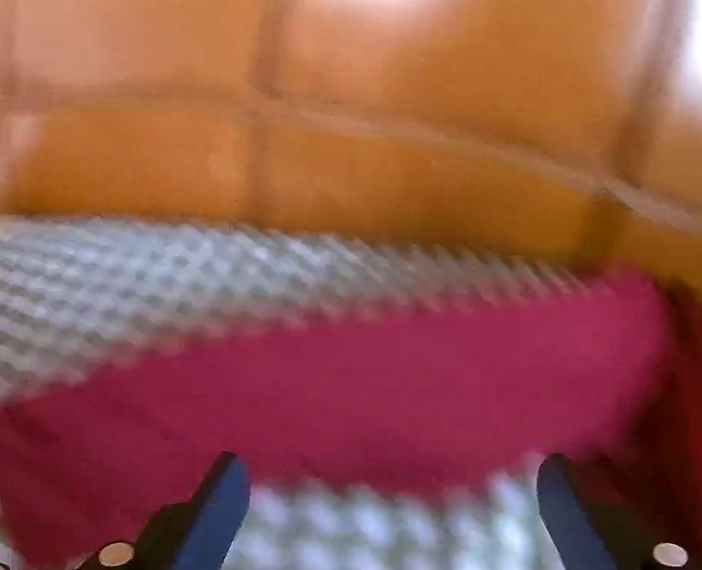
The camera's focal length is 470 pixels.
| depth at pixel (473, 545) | 21.1cm. |
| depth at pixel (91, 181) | 52.8cm. |
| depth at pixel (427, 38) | 42.0cm. |
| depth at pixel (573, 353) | 30.2cm. |
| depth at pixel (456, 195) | 49.4cm. |
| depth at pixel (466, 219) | 50.5cm. |
